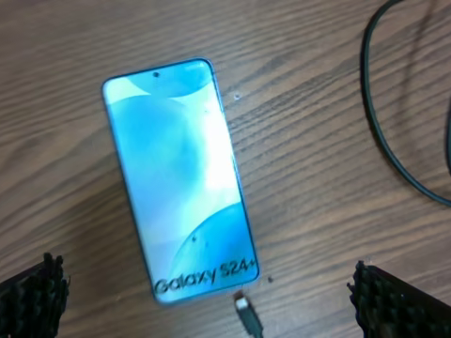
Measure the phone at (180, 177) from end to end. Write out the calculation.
Actual span ≈ 15.6 cm
Edges: (154, 68), (209, 292)
Apparent span = √((209 - 154)² + (292 - 68)²) = 231 px
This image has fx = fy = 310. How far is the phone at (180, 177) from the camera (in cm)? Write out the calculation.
Distance from the camera = focal length · actual span / apparent span = 310 · 15.6 / 231 = 20.9 cm
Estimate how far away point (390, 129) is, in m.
0.23
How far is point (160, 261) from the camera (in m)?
0.21
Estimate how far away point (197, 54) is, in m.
0.21
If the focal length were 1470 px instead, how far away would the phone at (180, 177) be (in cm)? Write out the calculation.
Distance from the camera = focal length · actual span / apparent span = 1470 · 15.6 / 231 = 99.3 cm
